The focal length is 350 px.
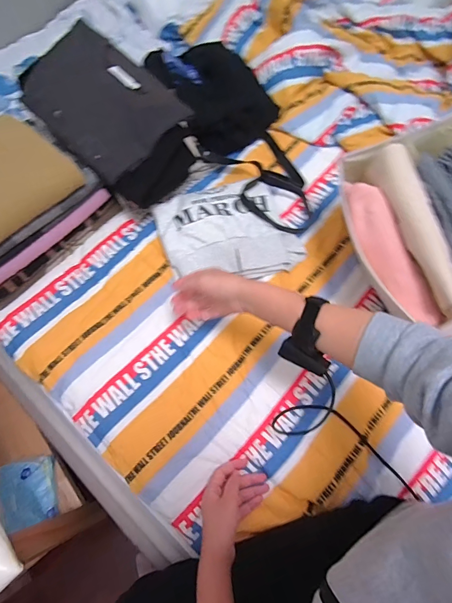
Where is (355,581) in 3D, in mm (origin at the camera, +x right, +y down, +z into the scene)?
(99, 214, 269)

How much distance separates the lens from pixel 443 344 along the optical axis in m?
0.33

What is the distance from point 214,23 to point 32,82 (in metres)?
0.51

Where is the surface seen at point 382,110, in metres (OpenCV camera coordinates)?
(0.352, -0.428, 0.789)

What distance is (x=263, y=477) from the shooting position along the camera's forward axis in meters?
0.58

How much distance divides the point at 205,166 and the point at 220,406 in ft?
1.77

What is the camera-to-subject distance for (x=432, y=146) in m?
0.59

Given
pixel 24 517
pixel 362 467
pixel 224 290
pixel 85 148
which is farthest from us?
pixel 24 517

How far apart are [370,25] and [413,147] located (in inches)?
22.36

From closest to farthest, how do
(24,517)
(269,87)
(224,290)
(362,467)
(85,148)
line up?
(224,290) < (362,467) < (85,148) < (24,517) < (269,87)

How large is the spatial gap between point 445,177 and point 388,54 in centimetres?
60.1

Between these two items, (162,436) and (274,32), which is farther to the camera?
(274,32)

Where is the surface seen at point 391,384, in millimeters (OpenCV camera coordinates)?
(175, 88, 372)

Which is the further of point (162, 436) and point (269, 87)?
point (269, 87)

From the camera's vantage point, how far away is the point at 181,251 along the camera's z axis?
0.70 meters

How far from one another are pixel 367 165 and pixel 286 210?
0.23 metres

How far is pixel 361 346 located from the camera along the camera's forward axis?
1.288 feet

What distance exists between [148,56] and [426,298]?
81.3 cm

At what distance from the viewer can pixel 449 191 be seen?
542 millimetres

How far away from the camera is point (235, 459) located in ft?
1.96

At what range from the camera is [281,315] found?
1.506 ft

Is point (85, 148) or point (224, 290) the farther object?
point (85, 148)

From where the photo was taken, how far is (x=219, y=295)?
50.6cm
